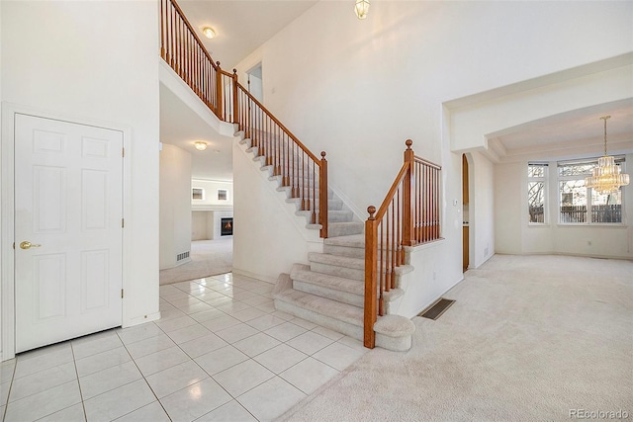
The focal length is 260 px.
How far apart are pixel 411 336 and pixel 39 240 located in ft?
12.0

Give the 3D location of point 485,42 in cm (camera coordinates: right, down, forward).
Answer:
(221, -220, 343)

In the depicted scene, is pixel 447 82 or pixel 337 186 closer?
pixel 447 82

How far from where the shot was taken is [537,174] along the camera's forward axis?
796 cm

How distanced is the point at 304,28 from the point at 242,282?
18.1 feet

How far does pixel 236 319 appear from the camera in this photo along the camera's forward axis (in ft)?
10.0

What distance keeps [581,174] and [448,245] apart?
6550 mm

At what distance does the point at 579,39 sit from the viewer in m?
2.85

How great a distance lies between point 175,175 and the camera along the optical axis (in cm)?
609

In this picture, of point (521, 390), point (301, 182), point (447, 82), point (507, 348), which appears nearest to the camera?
point (521, 390)

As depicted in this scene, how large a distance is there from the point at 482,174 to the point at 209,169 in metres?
8.16

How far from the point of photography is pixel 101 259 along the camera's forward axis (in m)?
2.73

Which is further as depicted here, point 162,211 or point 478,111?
point 162,211

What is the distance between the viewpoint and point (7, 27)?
87.7 inches

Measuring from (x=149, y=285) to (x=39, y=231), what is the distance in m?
1.10

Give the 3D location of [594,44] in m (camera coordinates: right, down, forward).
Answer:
(2.94, -1.75, 2.76)

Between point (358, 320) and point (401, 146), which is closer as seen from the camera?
point (358, 320)

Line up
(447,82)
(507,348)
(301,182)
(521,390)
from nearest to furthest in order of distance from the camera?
(521,390), (507,348), (447,82), (301,182)

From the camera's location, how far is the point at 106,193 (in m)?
2.75

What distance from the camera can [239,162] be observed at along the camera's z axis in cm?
516

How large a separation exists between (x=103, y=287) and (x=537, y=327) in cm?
466

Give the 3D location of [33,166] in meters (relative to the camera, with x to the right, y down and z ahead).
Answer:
(-2.57, -0.40, 2.37)

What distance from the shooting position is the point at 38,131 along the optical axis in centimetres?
239
